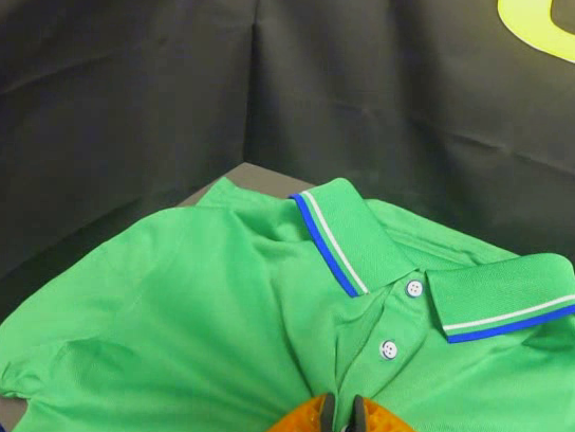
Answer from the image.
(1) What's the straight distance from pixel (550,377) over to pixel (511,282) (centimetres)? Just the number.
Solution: 7.4
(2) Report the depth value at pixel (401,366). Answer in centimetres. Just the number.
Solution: 15.5
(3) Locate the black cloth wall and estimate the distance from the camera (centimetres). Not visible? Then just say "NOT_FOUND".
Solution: (111,85), 54.0 centimetres
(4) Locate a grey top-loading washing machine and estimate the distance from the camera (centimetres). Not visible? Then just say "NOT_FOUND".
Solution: NOT_FOUND
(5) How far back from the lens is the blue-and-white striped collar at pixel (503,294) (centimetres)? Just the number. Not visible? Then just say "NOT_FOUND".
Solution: 16.8
